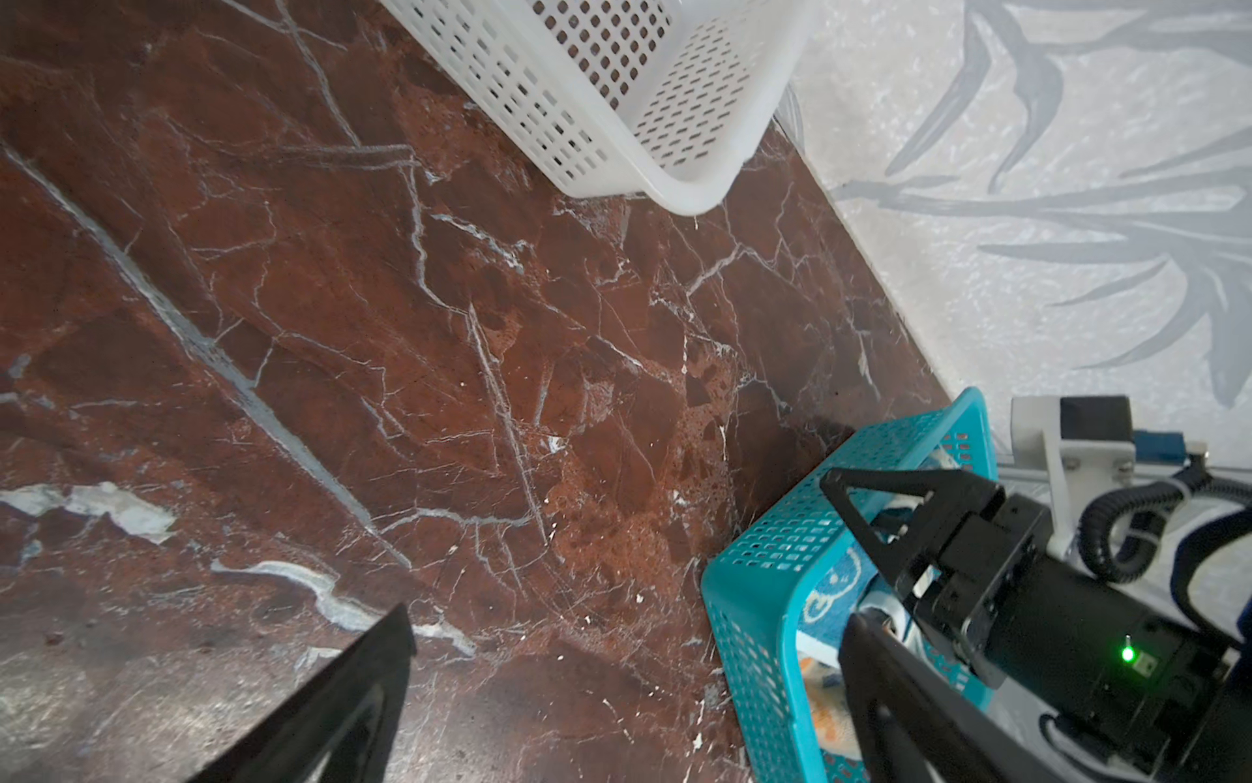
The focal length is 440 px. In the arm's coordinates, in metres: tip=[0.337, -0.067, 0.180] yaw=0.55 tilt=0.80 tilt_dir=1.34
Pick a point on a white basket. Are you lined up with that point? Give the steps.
White basket: at (632, 91)
Spot straight below the gripper: (428, 513)
Offset right in the image ≈ 0.125 m
Offset up in the image ≈ 0.262 m
Image right, in the arm's axes = (cos(yaw), sin(yaw)) = (cos(0.55), sin(0.55)) = (0.853, 0.523)
Image up, in the arm's axes = (-sin(yaw), cos(yaw)) = (-0.523, 0.853)
Move = offset right * image right + offset up * image up = 0.125 * (0.853, 0.523) + 0.262 * (-0.523, 0.853) = (-0.030, 0.289) m
Goal = tip + move = (0.337, -0.067) + (-0.030, 0.289) = (0.307, 0.222) m
Length of the move = sqrt((-0.030)^2 + 0.289^2) = 0.291 m
Lined up (within 0.02 m)? 0.291 >= 0.02, so no
